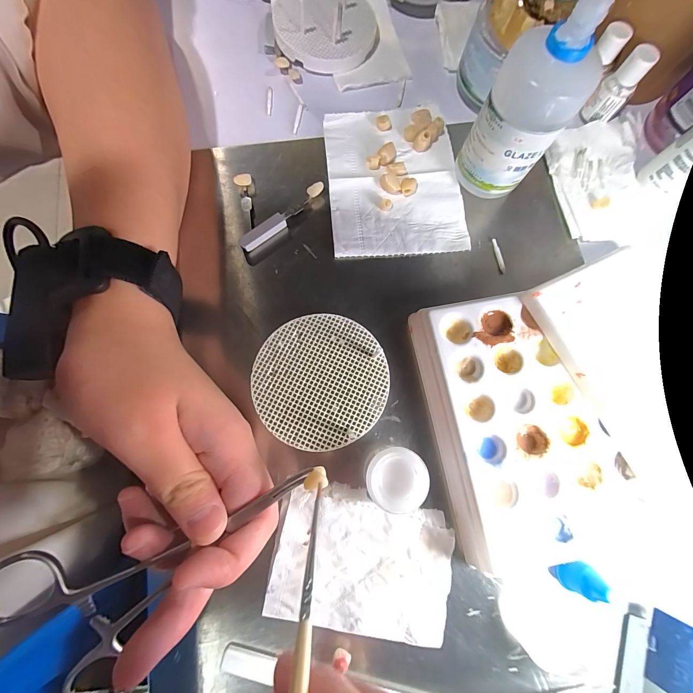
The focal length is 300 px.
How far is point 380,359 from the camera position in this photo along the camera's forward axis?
6.93 inches

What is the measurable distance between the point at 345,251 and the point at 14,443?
0.736ft

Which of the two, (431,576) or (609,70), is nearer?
(431,576)

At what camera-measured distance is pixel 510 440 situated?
15.6 centimetres

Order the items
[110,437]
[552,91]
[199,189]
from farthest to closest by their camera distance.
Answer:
[199,189], [552,91], [110,437]

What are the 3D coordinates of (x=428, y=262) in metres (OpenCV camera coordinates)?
(0.055, -0.056, 0.202)

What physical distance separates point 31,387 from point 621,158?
42.2 cm

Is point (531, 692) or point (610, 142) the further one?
point (610, 142)

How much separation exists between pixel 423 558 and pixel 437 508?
2.6 centimetres

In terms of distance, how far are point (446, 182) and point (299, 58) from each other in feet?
0.482

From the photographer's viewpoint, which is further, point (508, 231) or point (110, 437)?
point (508, 231)

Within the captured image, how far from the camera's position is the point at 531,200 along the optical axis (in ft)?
0.704

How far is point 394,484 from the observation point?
156mm

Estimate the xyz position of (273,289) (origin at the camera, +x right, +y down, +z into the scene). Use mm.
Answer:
(-47, -37, 194)

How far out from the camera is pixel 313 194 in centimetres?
20.4

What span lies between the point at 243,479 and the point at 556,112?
0.739 ft

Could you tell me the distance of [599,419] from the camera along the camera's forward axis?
15.8 centimetres

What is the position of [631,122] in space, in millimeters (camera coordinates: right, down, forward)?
(204, -160, 215)

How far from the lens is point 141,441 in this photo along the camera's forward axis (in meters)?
0.114

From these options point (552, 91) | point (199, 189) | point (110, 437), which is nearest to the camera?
point (110, 437)

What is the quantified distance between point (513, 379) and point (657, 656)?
146mm

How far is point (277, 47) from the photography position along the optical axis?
0.236 m

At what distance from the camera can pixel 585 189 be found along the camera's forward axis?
0.699 ft
